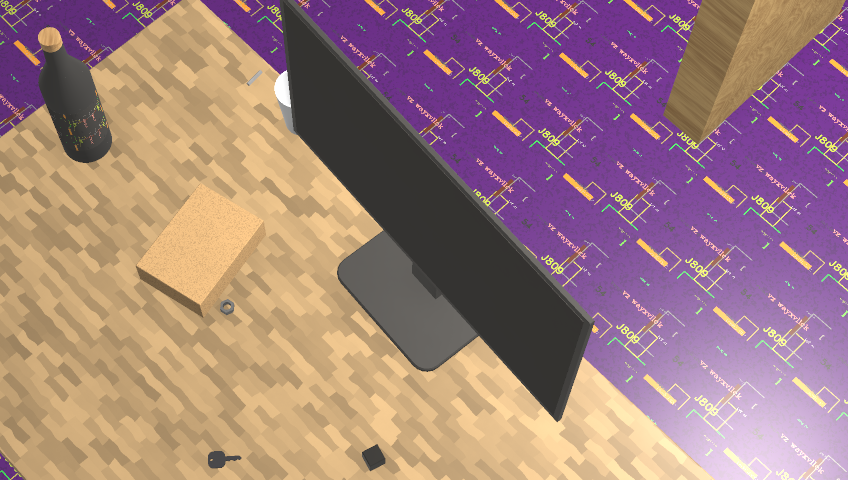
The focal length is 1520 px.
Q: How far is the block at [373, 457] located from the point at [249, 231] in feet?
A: 1.3
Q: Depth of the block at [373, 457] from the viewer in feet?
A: 7.0
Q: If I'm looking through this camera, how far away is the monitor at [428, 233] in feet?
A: 6.7
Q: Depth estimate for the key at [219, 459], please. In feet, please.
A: 7.0
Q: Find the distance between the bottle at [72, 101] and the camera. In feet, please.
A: 7.1
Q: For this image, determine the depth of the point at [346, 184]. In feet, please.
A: 7.3
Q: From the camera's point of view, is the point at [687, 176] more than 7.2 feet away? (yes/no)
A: yes
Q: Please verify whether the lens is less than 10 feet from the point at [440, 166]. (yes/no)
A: yes
